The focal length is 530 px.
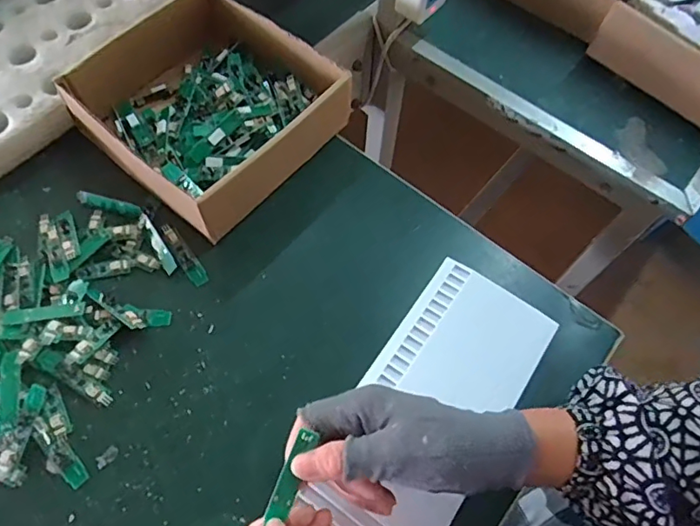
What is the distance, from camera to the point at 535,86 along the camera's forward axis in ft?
1.899

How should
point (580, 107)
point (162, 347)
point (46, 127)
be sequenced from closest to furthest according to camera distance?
point (162, 347)
point (46, 127)
point (580, 107)

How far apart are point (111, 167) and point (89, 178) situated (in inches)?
0.92

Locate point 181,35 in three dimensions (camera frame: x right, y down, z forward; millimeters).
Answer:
(-180, -243, 553)

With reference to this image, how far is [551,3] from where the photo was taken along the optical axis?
1.922 feet

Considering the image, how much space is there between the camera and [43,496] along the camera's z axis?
38.7 centimetres

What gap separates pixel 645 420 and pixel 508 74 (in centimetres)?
39.1

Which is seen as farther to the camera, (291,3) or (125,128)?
(291,3)

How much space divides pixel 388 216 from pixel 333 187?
0.062m

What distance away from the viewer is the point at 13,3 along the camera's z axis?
0.566 metres

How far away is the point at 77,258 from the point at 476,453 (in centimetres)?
36.3

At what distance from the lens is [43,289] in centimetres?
45.1

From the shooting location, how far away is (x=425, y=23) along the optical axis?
0.600 meters

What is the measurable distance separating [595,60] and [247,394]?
0.513 m

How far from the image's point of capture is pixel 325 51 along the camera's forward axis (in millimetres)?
637

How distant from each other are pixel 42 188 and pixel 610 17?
0.590m

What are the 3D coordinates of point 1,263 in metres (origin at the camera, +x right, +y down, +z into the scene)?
(-0.305, 0.000, 0.458)

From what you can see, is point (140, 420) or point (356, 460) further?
point (140, 420)

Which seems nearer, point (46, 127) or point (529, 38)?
point (46, 127)

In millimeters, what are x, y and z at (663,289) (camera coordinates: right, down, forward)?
(727, 62, 1244)

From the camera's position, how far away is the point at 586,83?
1.909 feet

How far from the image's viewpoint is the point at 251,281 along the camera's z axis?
1.528ft

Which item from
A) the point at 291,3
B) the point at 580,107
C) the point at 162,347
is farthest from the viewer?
the point at 291,3
